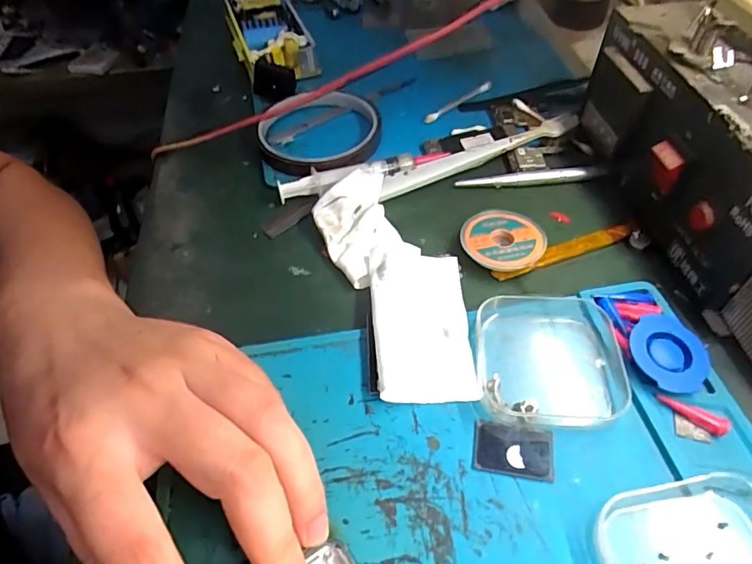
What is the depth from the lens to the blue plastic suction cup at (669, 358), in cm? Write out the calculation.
Edges: (634, 325), (702, 387)
Actual size across the view ≈ 4.2 cm
Size in pixels = √((702 − 634)² + (387 − 325)²) = 92 px
Focal length ≈ 500 px
Distance = focal length × actual size ÷ size in pixels = 500 × 4.2 ÷ 92 = 22.8 cm
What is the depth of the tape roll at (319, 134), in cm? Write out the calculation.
Edges: (259, 148), (380, 117)
Actual size across the view ≈ 8.5 cm
Size in pixels = √((380 − 259)² + (148 − 117)²) = 125 px
Distance = focal length × actual size ÷ size in pixels = 500 × 8.5 ÷ 125 = 34.0 cm
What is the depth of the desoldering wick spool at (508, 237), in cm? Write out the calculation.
Edges: (460, 240), (547, 240)
Actual size across the view ≈ 4.9 cm
Size in pixels = 547 − 460 = 87 px
Distance = focal length × actual size ÷ size in pixels = 500 × 4.9 ÷ 87 = 28.2 cm
